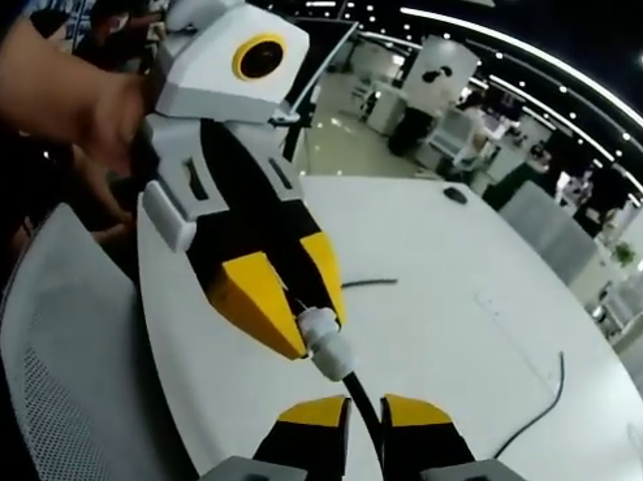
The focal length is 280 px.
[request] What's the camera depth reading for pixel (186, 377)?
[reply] Approximately 25.3 cm
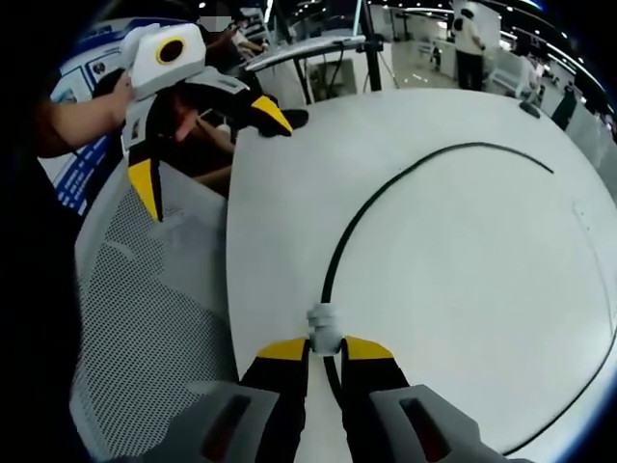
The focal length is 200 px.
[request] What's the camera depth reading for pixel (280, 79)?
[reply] Approximately 113.1 cm
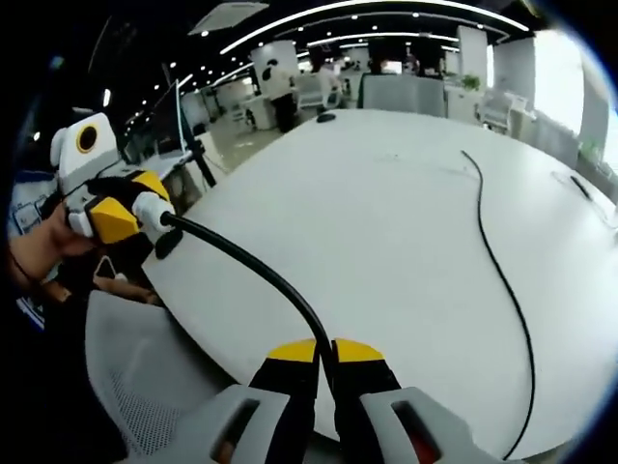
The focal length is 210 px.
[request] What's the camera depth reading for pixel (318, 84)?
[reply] Approximately 219.0 cm
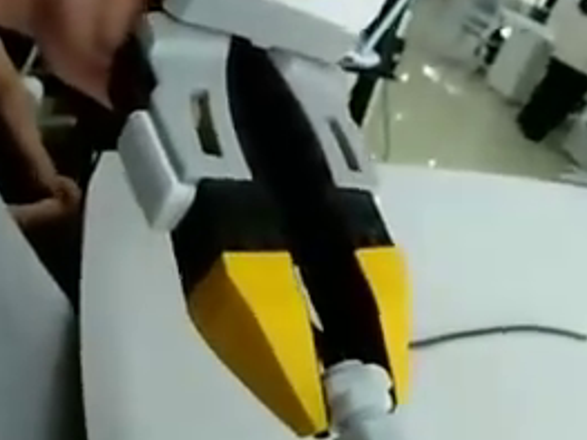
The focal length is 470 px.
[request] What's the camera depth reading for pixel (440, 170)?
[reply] Approximately 69.9 cm
